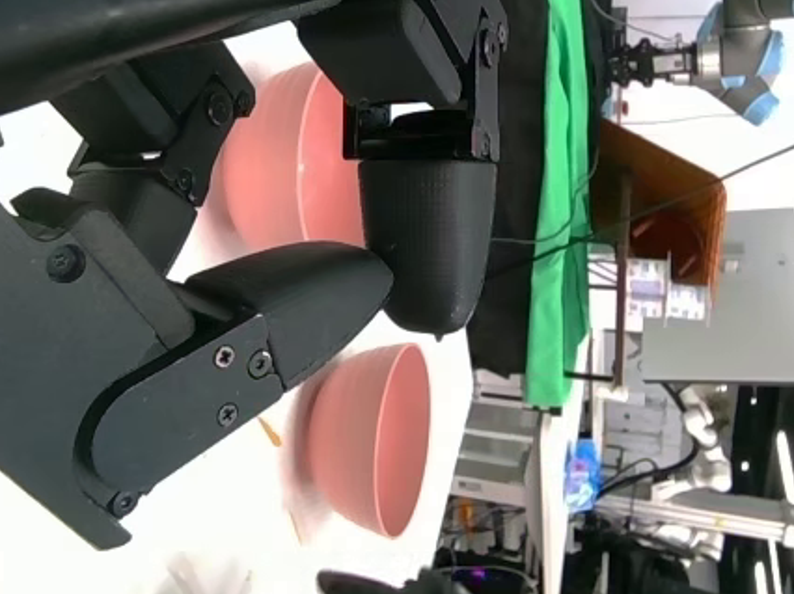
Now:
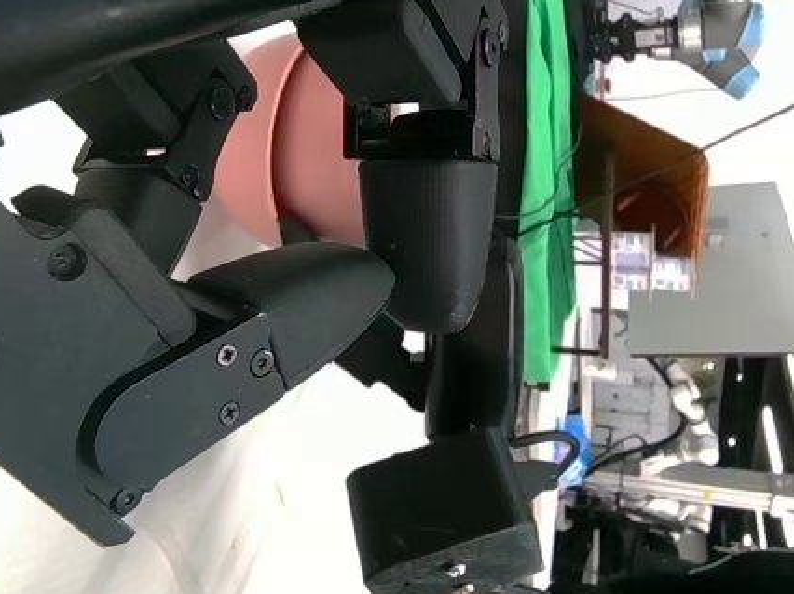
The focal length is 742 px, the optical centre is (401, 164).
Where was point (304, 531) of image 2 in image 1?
[317, 558]
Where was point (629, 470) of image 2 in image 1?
[639, 494]
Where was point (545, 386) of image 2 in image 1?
[557, 411]
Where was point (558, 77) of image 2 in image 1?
[575, 102]
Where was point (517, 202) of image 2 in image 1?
[533, 226]
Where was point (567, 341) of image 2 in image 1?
[580, 366]
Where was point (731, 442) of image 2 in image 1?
[744, 467]
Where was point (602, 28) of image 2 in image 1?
[621, 52]
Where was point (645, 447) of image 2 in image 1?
[657, 472]
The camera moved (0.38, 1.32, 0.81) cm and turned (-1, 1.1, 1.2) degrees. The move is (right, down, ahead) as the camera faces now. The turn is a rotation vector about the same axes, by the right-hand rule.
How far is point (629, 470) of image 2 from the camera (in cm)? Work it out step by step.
In image 1: (639, 494)
Lens distortion: small
With the camera's turn undone = (639, 494) rotated by (1, -1.1, -1.2) degrees = (628, 472)
Shift in y = 472 − 470 = 2 px, too small to triangulate
Depth ≈ 268.9 cm
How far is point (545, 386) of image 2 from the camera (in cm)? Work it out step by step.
In image 1: (557, 411)
Lens distortion: small
With the camera's turn undone = (557, 411) rotated by (1, -1.1, -1.2) degrees = (546, 393)
Shift in y = 393 − 386 = 7 px, too small to triangulate
Depth ≈ 116.6 cm
